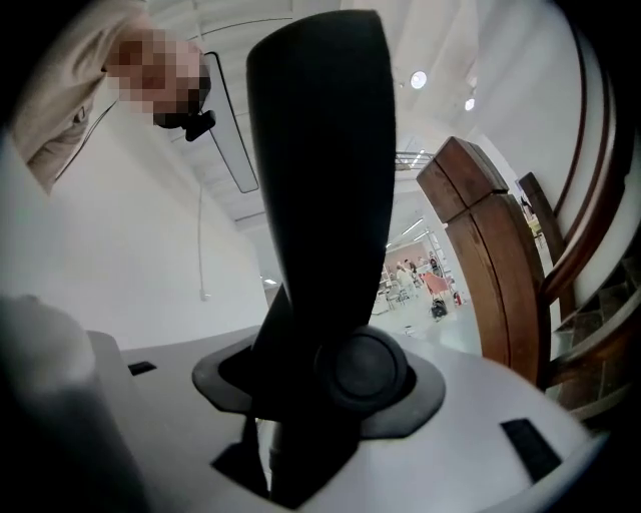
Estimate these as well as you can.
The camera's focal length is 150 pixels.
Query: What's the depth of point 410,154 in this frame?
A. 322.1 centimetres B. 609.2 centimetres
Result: A
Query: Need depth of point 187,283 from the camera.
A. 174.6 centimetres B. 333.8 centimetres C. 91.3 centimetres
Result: C
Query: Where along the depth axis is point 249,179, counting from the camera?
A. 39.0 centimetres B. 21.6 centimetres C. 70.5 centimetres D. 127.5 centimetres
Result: D
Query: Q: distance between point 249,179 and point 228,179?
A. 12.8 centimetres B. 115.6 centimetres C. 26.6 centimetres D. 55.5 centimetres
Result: D
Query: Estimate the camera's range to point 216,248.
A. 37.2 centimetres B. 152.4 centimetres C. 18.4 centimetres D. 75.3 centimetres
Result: B
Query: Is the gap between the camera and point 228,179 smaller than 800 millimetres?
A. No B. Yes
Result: A
